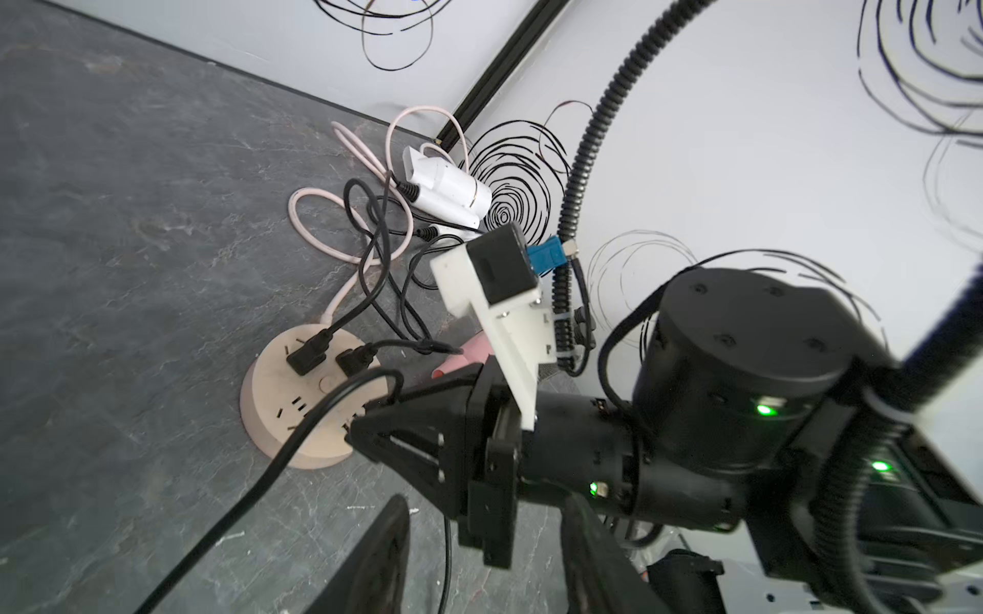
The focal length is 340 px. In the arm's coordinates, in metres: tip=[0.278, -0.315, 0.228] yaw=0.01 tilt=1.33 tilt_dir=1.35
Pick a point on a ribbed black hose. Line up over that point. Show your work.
Ribbed black hose: at (837, 538)
Spot straight below the gripper: (241, 595)
Offset right in the picture ≈ 0.128 m
Offset up in the picture ≈ 0.003 m
Picture right, in the arm's axes = (cos(yaw), sin(yaw)) = (cos(0.01), sin(0.01)) = (1.000, 0.010)
Picture up, in the arm's axes = (-sin(yaw), cos(yaw)) = (-0.010, 1.000)
Move = offset right * picture right + offset up * picture up = 0.128 * (1.000, 0.010) + 0.003 * (-0.010, 1.000) = (0.128, 0.004) m
Target = tip + move = (0.278, -0.315) + (0.128, 0.004) = (0.406, -0.311) m
Length of the move = sqrt(0.128^2 + 0.004^2) = 0.128 m
Lined up before the move (within 0.02 m)? 0.128 >= 0.02, so no
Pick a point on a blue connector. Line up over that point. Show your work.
Blue connector: at (548, 257)
Spot straight below the gripper: (241, 595)
Offset right in the picture ≈ 0.019 m
Offset up in the picture ≈ 0.102 m
Picture right, in the arm's axes = (cos(yaw), sin(yaw)) = (cos(0.01), sin(0.01)) = (1.000, 0.010)
Picture up, in the arm's axes = (-sin(yaw), cos(yaw)) = (-0.010, 1.000)
Move = offset right * picture right + offset up * picture up = 0.019 * (1.000, 0.010) + 0.102 * (-0.010, 1.000) = (0.018, 0.102) m
Target = tip + move = (0.278, -0.315) + (0.018, 0.102) = (0.296, -0.213) m
Length of the move = sqrt(0.018^2 + 0.102^2) = 0.104 m
Lined up before the move (within 0.02 m)? 0.104 >= 0.02, so no
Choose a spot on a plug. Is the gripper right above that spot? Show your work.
Plug: at (305, 356)
Spot straight below the gripper: (241, 595)
Offset right in the picture ≈ -0.028 m (measured parallel to the ground, though from here the point appears right of the landing spot)
Offset up in the picture ≈ 0.133 m
Picture right, in the arm's axes = (cos(yaw), sin(yaw)) = (cos(0.01), sin(0.01)) = (1.000, 0.010)
Picture up, in the arm's axes = (-sin(yaw), cos(yaw)) = (-0.010, 1.000)
Move = offset right * picture right + offset up * picture up = -0.028 * (1.000, 0.010) + 0.133 * (-0.010, 1.000) = (-0.029, 0.133) m
Target = tip + move = (0.278, -0.315) + (-0.029, 0.133) = (0.249, -0.182) m
Length of the move = sqrt((-0.029)^2 + 0.133^2) = 0.136 m
Lined up (within 0.02 m)? 0.136 >= 0.02, so no
